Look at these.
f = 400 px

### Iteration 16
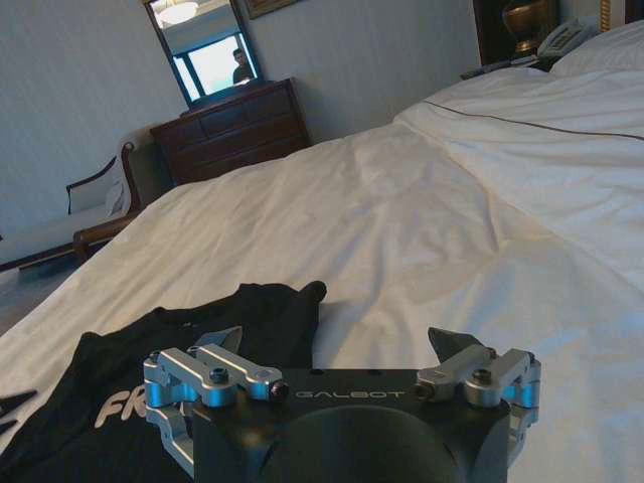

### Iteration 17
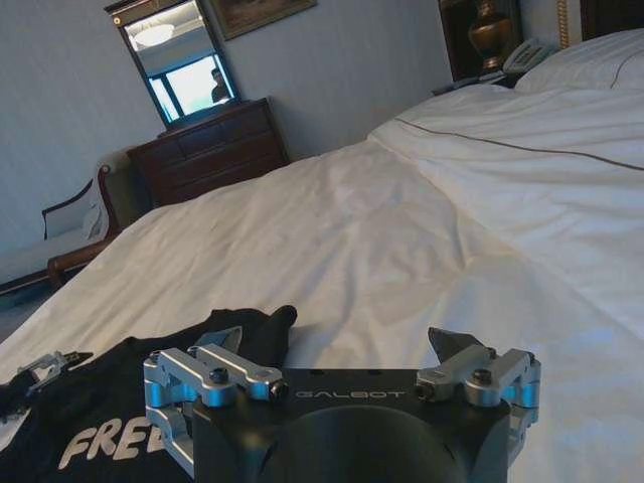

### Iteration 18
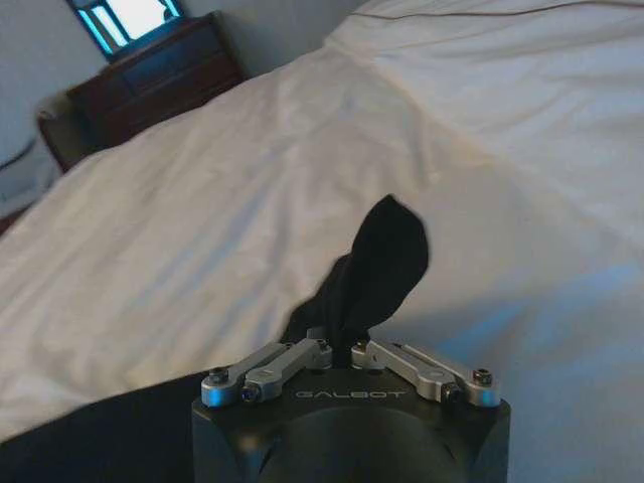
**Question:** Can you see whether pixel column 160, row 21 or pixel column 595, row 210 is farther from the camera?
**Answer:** pixel column 160, row 21

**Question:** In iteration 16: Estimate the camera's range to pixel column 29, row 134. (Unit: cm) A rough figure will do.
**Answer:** 352

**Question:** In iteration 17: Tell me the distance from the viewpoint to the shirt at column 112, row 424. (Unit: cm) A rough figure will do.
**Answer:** 51

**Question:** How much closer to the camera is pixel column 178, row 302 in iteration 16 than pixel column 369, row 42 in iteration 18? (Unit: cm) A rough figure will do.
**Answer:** 16

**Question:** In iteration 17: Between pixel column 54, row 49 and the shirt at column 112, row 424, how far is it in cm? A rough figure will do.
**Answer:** 370

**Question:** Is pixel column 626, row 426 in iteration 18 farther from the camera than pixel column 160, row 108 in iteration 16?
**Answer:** No

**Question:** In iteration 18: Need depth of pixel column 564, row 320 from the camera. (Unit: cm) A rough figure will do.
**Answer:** 24

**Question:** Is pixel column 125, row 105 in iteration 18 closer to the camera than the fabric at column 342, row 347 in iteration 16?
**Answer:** No

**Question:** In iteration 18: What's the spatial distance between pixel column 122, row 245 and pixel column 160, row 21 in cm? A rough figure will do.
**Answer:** 294

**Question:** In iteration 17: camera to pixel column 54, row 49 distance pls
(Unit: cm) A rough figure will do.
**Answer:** 315

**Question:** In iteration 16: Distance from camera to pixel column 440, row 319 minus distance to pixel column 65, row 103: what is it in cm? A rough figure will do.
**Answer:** -294

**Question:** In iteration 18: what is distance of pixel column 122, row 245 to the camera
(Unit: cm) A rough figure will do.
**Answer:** 65

